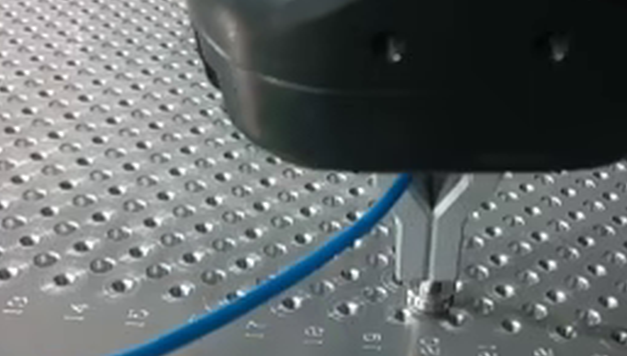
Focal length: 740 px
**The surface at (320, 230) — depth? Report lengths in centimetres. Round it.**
~30 centimetres

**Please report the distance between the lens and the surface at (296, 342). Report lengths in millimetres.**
~246 millimetres

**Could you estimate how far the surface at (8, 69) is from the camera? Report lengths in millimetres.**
~411 millimetres

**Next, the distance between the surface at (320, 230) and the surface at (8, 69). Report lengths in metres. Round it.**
~0.21 metres

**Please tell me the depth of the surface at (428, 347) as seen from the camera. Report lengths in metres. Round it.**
~0.25 metres

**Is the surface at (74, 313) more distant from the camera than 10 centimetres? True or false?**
true

